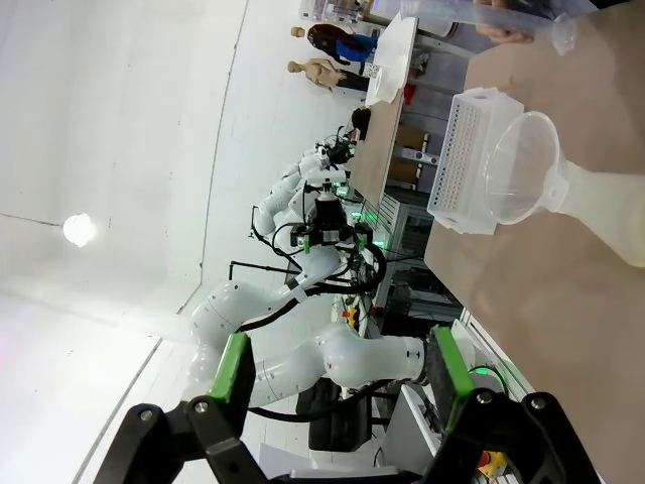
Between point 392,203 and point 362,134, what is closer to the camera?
point 392,203

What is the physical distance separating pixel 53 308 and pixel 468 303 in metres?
4.504

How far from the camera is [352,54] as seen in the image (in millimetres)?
3696

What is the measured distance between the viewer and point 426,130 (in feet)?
11.375

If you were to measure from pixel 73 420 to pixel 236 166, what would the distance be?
11.741 ft

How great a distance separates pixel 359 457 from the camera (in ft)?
8.218

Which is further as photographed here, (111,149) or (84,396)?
(111,149)

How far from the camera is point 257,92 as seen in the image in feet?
14.442

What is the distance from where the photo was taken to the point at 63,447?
1916 mm

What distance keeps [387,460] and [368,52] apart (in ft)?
12.662

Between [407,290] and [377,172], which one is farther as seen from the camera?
[407,290]

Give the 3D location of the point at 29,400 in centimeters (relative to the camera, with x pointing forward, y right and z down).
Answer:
(215.9, -249.4, 130.1)

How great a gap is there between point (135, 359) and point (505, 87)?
3.669 m

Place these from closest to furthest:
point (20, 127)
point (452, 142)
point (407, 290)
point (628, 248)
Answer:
point (628, 248)
point (452, 142)
point (407, 290)
point (20, 127)

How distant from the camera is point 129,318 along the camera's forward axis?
12.429 ft

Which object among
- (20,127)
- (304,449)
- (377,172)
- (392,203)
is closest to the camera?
(377,172)

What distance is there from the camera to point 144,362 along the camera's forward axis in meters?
3.180

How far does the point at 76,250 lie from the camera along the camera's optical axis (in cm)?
459.8

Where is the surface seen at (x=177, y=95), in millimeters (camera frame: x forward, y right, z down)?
(4254, -1922, -2001)

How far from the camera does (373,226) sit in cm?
228.5

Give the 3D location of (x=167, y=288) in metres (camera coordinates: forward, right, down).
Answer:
(4.700, -2.154, 0.573)

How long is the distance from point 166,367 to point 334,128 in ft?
11.552

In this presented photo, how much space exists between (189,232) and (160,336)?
5.406 ft
